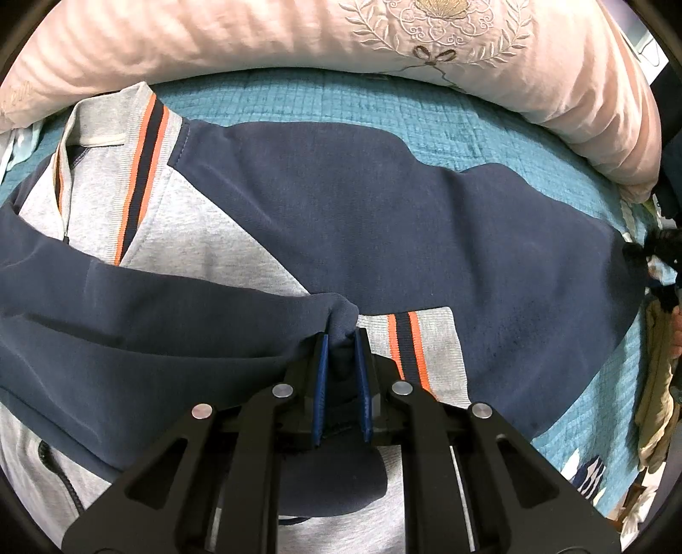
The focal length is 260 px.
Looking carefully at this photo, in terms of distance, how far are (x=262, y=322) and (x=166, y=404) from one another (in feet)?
0.193

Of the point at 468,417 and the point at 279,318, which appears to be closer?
the point at 468,417

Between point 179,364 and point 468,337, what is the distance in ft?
0.486

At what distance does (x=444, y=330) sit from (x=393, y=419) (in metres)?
0.077

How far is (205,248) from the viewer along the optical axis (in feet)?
0.390

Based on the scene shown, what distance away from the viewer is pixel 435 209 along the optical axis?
5.99 inches

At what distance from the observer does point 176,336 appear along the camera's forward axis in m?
0.102

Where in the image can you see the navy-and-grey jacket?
(298,204)

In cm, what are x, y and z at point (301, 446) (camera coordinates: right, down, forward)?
(-1.1, 5.0, 6.5)

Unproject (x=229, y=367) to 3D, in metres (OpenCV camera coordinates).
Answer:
(-0.045, 0.038, 0.097)

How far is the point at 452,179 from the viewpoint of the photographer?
0.161m

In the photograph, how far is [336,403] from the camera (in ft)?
0.353

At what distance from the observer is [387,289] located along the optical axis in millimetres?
135

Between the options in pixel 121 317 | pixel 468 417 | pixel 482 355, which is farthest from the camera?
pixel 482 355

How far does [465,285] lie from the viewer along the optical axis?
0.142 m

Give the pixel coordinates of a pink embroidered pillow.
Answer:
(212,38)

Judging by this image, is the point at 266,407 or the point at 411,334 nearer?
the point at 266,407

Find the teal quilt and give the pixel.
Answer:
(469, 124)

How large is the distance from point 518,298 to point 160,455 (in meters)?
0.197

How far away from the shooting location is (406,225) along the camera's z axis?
0.479 ft
